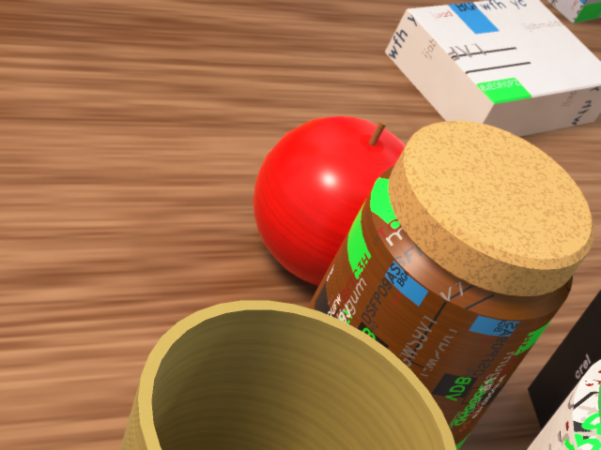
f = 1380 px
[request] How far is the box at (499, 65) from me, looking through this camera (inches)?
[reply] About 24.8 in.
[request] What depth does the camera see the jar at (461, 261) at (inches)?
[reply] About 14.8 in.
[request] Give the 3D distance separating the jar at (461, 261) and the box at (499, 65). Use inches.
[reply] About 10.7 in.
[request] Find the real distance, not the image one, between the point at (524, 202) and the point at (592, 352). Use inches.
[reply] About 4.4 in.
[request] Quick one: depth of the point at (477, 197) (inches)?
[reply] About 15.2 in.
[request] How far off is the point at (404, 345) from the point at (339, 157) (inches)?
[reply] About 4.3 in.
[request] Depth of the point at (524, 202) from the viewer (inches)?
[reply] About 15.4 in.
